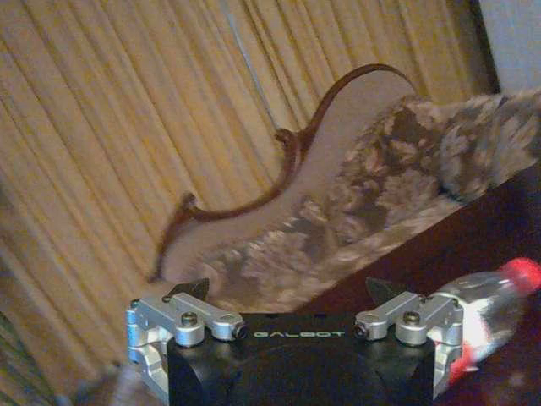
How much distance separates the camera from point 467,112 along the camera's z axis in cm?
147.1

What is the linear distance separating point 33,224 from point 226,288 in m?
1.265

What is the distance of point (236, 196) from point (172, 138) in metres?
0.531

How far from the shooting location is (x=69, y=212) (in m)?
1.885

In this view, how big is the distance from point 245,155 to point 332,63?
0.855m

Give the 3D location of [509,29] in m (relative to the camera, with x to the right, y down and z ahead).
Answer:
(1.380, -1.033, 1.912)

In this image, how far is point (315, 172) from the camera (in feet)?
5.436

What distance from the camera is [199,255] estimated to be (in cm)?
138.6

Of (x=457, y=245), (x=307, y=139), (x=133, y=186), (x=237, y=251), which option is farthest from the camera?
(x=133, y=186)

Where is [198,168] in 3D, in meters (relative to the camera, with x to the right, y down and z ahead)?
(-0.449, -0.238, 2.047)

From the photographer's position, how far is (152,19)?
184.9 centimetres

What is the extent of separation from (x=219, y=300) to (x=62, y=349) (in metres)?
1.291

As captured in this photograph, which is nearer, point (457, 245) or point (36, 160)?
point (457, 245)

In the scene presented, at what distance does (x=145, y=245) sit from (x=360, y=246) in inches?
52.00

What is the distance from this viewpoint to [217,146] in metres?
2.062

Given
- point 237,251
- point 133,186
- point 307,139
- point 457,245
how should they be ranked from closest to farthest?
point 457,245 < point 237,251 < point 307,139 < point 133,186

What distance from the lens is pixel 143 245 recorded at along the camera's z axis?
2032 mm

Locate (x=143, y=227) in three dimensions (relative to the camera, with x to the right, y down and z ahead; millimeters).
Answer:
(-775, 119, 2013)

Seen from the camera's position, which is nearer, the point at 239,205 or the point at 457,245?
the point at 457,245

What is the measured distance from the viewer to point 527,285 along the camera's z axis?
0.310m

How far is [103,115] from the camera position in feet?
6.072

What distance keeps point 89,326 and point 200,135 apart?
1330 millimetres

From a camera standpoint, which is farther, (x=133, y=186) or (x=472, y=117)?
(x=133, y=186)
